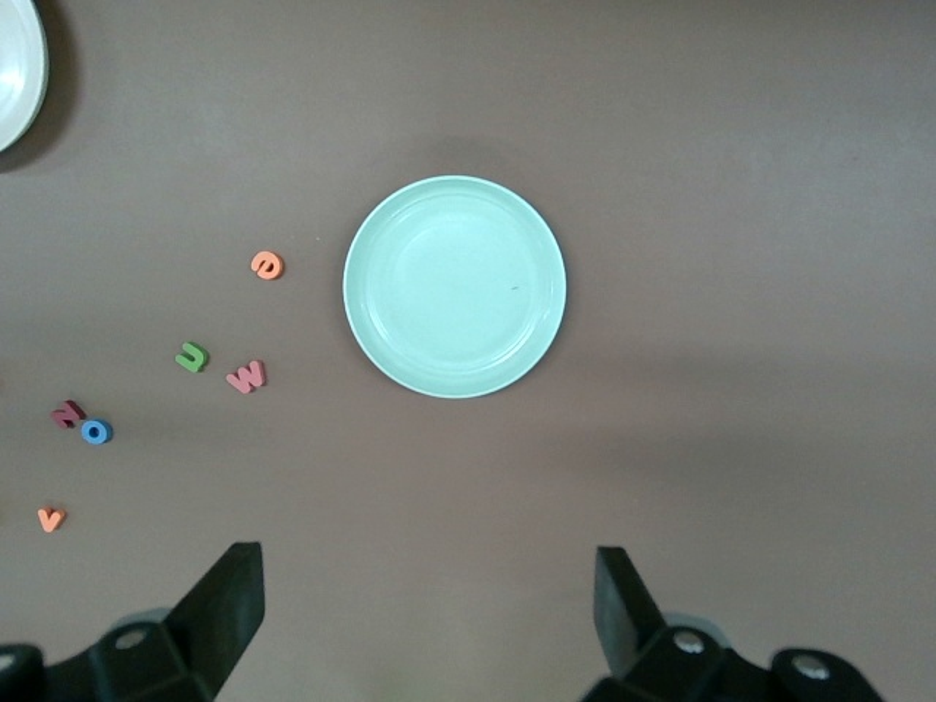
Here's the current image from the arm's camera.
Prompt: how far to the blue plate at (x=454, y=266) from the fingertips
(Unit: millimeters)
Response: 382 mm.

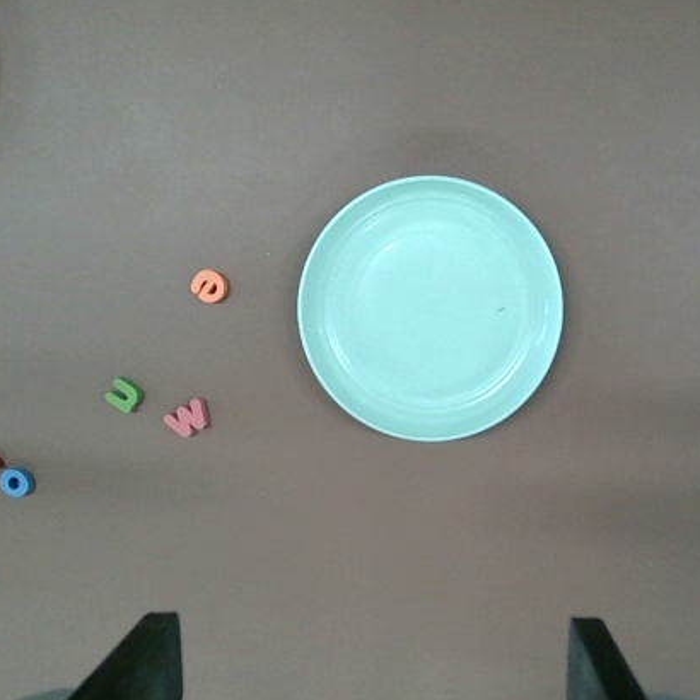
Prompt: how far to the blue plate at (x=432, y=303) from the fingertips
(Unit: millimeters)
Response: 373 mm.

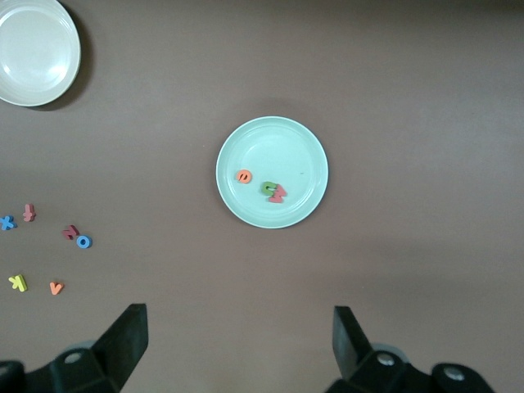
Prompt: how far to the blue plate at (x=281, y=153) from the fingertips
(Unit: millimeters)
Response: 438 mm.

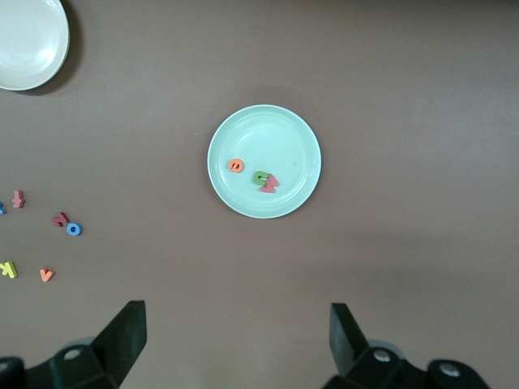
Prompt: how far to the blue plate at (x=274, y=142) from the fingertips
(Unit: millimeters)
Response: 429 mm.

